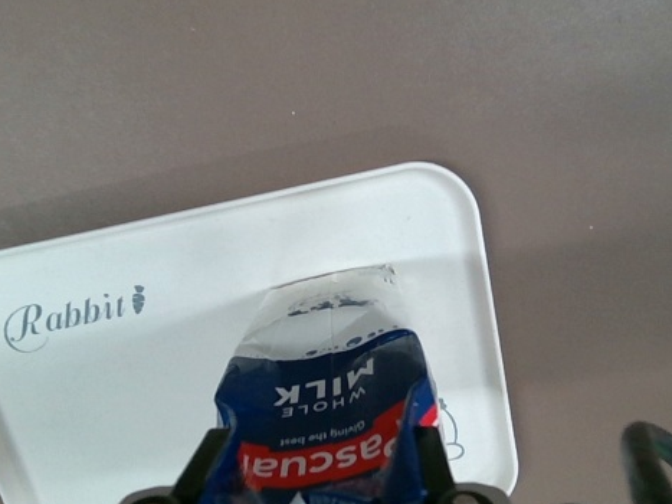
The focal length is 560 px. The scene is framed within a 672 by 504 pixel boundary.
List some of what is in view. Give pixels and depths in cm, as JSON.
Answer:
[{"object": "milk", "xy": [327, 442], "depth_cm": 13.7}, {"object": "tray", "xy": [111, 378], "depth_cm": 32.8}]

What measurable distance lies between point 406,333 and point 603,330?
0.19 m

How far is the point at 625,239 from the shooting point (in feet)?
0.99

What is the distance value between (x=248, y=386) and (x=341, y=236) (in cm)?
14.9

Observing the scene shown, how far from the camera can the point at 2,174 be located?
30.5 cm

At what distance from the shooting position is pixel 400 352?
0.17 meters

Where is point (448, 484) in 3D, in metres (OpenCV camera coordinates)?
(0.025, 0.052, 0.124)

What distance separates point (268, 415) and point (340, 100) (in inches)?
7.35

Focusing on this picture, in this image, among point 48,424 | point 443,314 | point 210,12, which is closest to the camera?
point 210,12

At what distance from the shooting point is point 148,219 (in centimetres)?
30.6

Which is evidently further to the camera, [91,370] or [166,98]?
[91,370]

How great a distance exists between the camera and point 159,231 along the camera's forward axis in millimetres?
308

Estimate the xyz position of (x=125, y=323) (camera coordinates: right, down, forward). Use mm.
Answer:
(-119, 40, 320)

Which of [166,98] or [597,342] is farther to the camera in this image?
[597,342]

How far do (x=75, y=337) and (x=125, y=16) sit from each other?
17.7cm

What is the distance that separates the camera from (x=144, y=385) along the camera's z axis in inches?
12.93

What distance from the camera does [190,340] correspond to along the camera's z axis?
321 millimetres

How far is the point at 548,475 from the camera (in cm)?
33.7
